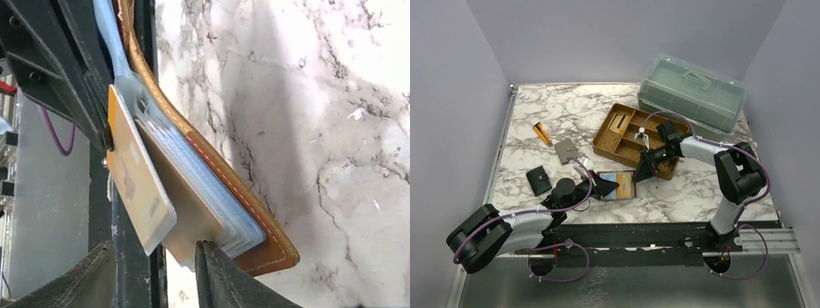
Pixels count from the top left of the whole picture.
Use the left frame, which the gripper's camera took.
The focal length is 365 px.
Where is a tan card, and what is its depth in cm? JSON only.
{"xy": [140, 195], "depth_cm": 15.0}
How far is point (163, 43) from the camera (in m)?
0.357
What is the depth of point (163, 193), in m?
0.129
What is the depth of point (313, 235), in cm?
19.9
